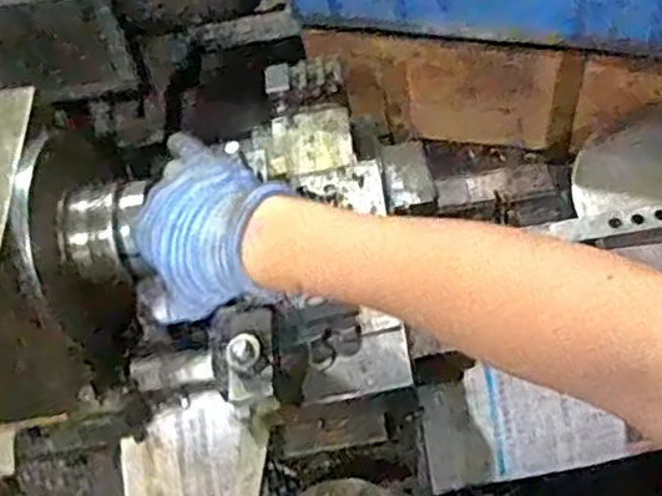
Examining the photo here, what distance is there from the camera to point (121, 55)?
687 millimetres

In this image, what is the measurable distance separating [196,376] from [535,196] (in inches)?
12.31

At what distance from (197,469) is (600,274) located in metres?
0.459

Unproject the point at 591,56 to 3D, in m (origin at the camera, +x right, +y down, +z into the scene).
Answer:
(0.236, -0.172, 0.606)

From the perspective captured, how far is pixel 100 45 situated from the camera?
66.3cm

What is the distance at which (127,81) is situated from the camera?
2.314ft

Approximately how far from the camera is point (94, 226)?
1.623 feet

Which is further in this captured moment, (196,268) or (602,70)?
(602,70)

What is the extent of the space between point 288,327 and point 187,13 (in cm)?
39.6

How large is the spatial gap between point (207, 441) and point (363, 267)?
0.346m

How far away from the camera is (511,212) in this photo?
0.604 m

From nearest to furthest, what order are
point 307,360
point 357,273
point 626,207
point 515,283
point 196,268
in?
point 515,283, point 357,273, point 196,268, point 307,360, point 626,207

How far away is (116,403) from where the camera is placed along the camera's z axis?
1.865 ft

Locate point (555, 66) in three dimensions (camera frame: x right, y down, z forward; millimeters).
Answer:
(210, -169, 632)

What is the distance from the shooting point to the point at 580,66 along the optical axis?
62.2 cm

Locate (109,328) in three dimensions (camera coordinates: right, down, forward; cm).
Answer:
(-16.4, 5.7, 57.2)

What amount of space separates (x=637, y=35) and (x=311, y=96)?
0.287 meters

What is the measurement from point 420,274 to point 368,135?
31.6cm

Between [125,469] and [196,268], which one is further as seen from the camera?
[125,469]

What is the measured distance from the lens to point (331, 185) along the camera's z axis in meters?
0.538

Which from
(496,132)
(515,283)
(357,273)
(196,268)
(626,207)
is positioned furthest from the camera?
(496,132)

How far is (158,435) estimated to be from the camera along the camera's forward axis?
655 mm
